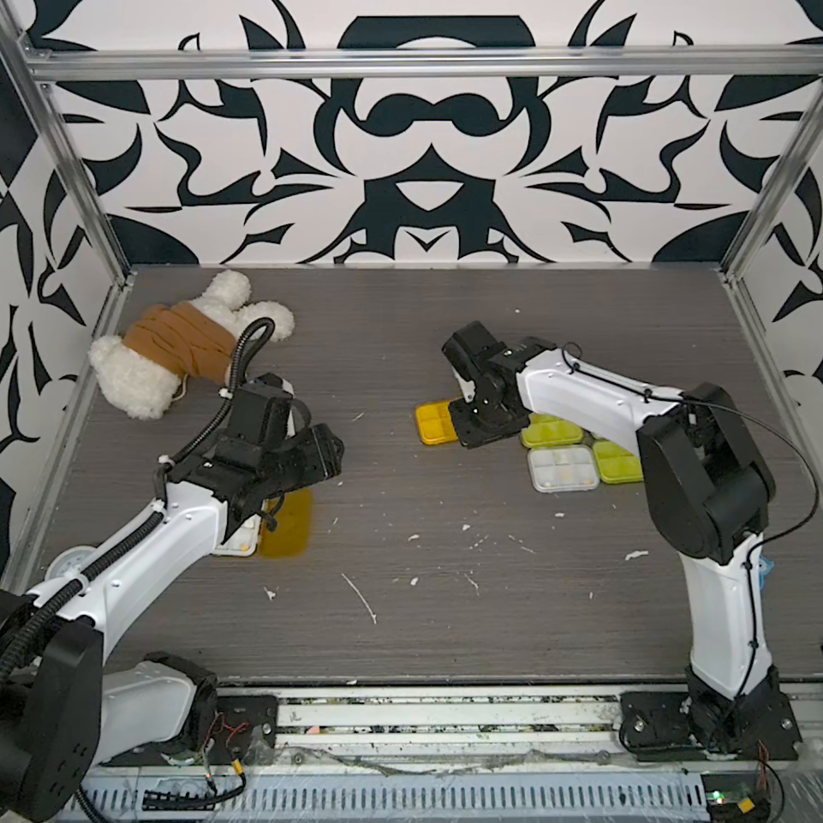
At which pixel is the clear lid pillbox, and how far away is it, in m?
(552, 470), 0.961 m
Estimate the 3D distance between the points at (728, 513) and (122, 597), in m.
0.485
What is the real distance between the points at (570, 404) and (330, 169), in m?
0.657
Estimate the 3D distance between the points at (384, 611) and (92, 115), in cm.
86.5
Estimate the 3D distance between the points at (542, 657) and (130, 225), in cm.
98.4
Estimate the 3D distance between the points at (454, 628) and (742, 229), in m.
0.894
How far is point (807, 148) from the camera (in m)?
1.050
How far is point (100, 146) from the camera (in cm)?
106.4
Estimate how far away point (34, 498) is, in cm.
98.7
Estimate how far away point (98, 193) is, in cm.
114.1
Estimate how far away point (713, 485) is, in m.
0.542
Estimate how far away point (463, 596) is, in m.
0.860
